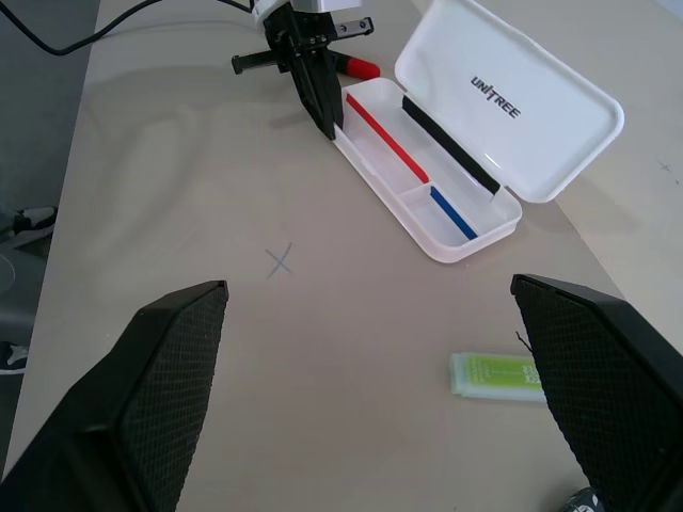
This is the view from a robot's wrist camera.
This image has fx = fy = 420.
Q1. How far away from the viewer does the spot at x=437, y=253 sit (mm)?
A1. 308

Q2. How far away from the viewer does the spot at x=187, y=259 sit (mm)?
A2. 293

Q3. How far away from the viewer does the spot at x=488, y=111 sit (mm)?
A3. 336

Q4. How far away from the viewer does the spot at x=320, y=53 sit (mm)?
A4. 347

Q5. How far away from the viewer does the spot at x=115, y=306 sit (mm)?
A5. 267

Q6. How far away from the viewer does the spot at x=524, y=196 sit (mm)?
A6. 330

